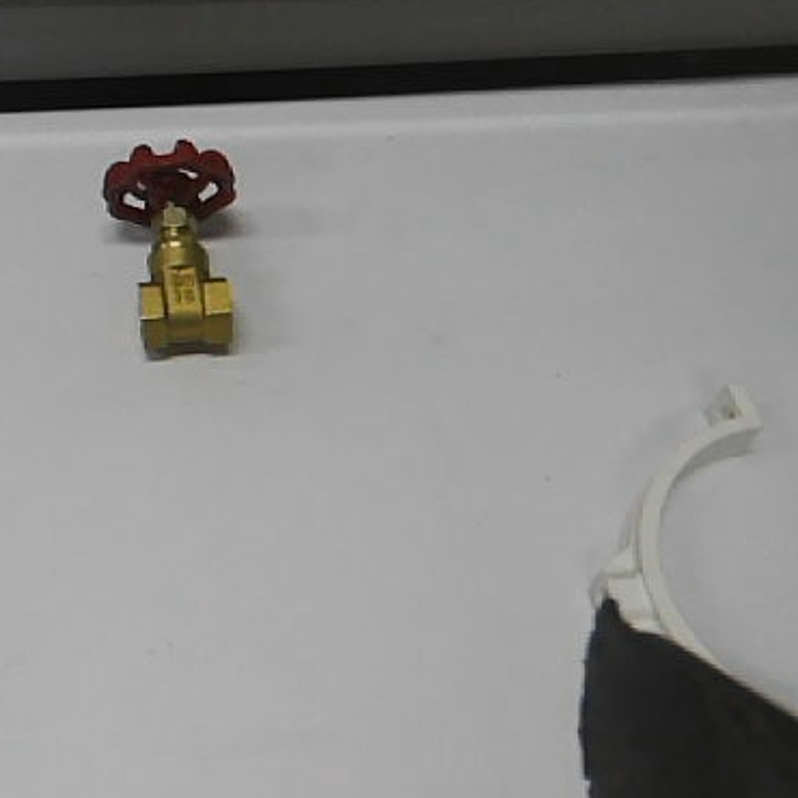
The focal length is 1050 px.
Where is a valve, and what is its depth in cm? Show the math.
Location: (162, 190)
Edge pixels: (169, 154), (169, 354)
Size in the image = 354 - 154 = 200 px
True size ~ 7.4 cm
Depth = focal length * true size / size in the image = 1050 * 7.4 / 200 = 38.9 cm
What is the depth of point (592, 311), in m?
0.427
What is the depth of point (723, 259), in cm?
44.4
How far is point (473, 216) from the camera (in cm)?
45.1
